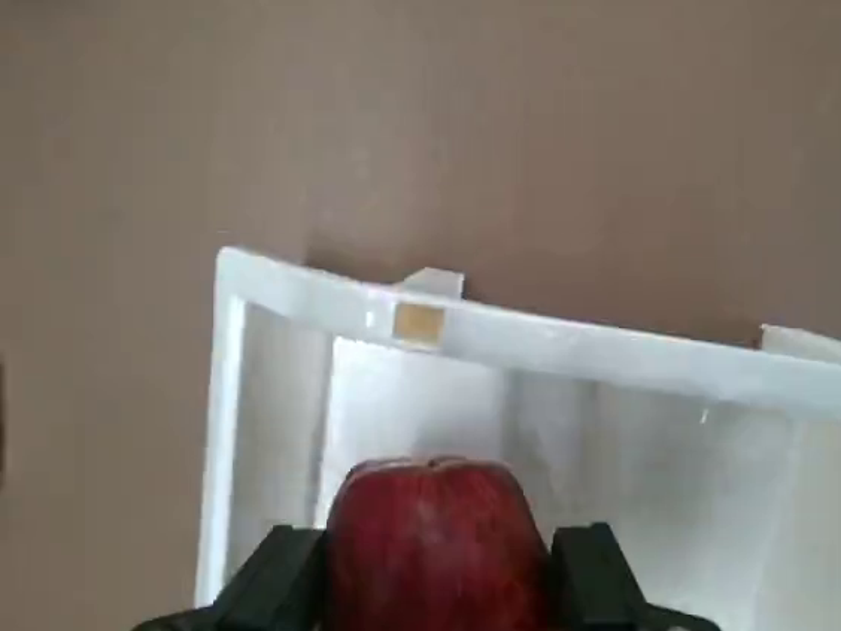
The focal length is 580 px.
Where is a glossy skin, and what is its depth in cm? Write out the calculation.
Position in the image: (437, 624)
Edge pixels: (330, 584), (545, 584)
Size in pixels = 545 - 330 = 215 px
Physical size: about 4.8 cm
Distance from the camera = focal length * physical size / size in pixels = 580 * 4.8 / 215 = 12.9 cm
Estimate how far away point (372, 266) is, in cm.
22.3
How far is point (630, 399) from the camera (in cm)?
23.5
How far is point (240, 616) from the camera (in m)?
0.10
